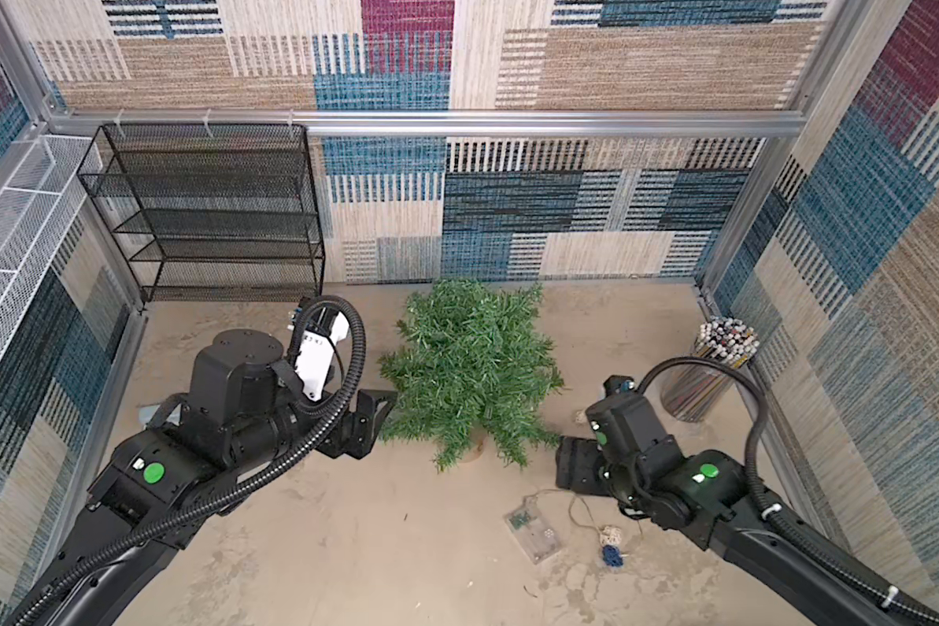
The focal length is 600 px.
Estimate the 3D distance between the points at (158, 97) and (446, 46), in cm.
45.6
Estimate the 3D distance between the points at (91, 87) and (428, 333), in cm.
66.7
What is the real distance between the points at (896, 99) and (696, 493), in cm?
64.9
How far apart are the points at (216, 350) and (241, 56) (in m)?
0.617
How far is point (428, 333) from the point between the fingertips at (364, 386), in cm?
12.2
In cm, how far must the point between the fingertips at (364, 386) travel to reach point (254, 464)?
18.3
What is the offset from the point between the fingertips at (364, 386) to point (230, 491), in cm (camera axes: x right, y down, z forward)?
-9.5, 7.0, -19.2
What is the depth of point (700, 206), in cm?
114.1
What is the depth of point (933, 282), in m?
0.740
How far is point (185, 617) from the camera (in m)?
0.835
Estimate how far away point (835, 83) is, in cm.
90.4
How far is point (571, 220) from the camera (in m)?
1.165
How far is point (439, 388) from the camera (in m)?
0.757
